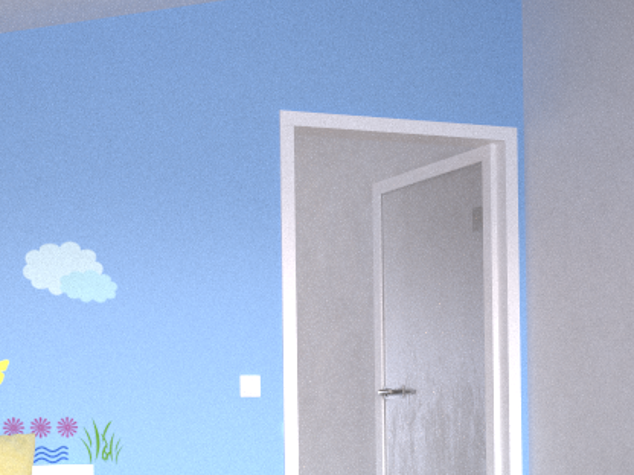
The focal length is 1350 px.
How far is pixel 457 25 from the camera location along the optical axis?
18.3 ft

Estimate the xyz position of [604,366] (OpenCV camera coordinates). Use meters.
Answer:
(1.05, 0.48, 5.06)

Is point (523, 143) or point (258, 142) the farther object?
point (523, 143)

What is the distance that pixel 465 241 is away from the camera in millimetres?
5779

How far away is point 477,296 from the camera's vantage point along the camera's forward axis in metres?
5.68

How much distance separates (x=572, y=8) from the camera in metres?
5.41

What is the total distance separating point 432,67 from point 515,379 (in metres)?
1.28

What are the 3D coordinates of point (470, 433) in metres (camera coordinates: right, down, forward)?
(0.64, 0.82, 5.65)

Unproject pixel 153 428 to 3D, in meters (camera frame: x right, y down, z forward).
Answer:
(-0.59, 0.69, 4.83)

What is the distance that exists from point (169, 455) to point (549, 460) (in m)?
1.53

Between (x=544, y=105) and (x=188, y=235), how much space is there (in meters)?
1.54

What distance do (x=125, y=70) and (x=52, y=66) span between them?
0.27 meters

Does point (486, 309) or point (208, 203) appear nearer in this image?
point (208, 203)

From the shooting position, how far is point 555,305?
5.37m

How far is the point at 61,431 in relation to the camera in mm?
4690

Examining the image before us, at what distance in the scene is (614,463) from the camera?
16.3 feet

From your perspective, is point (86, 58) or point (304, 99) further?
point (304, 99)

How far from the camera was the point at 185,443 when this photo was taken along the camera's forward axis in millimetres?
4876

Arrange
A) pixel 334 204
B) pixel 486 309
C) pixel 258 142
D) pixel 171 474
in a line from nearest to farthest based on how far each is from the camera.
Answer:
pixel 171 474 → pixel 258 142 → pixel 486 309 → pixel 334 204

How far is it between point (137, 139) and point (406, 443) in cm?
200

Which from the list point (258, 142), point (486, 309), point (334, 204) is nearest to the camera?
point (258, 142)

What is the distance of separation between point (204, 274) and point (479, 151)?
1.38m

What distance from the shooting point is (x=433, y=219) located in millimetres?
6006
